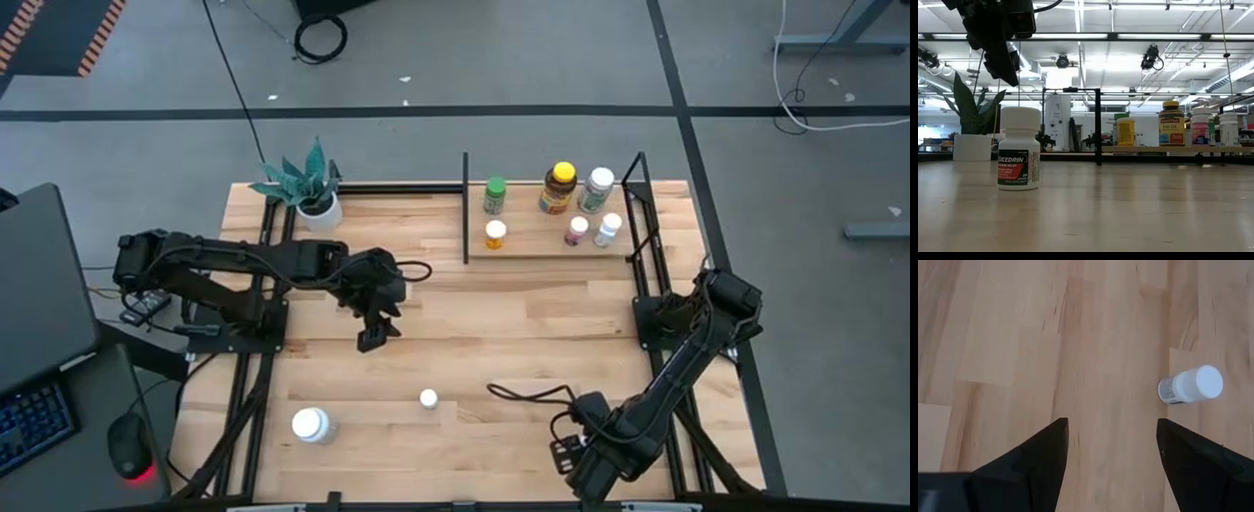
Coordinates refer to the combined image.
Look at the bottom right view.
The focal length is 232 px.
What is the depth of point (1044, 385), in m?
0.24
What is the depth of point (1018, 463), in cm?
6.3
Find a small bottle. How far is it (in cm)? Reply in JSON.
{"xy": [1191, 385], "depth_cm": 23.1}
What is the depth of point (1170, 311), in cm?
30.8
